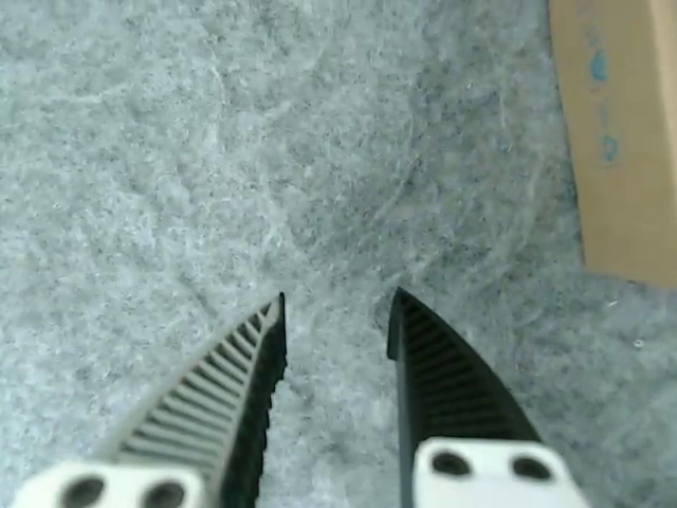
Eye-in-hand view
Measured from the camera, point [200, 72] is 6.1 in away.
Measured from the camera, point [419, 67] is 6.0 in away.
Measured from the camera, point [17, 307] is 6.5 in away.
